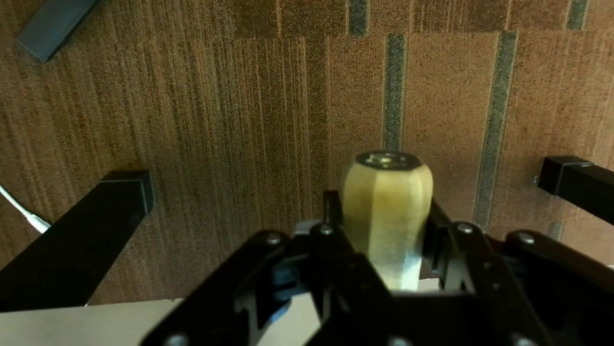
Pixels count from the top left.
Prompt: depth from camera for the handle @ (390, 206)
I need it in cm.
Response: About 12.9 cm

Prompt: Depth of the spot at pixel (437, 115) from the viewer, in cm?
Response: About 101.4 cm

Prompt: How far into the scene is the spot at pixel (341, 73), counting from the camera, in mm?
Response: About 941 mm

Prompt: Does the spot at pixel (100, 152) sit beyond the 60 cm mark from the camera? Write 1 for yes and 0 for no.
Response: 1

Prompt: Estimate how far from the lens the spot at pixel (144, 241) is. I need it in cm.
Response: About 105.1 cm

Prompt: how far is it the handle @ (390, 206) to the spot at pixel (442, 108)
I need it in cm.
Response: About 96.9 cm

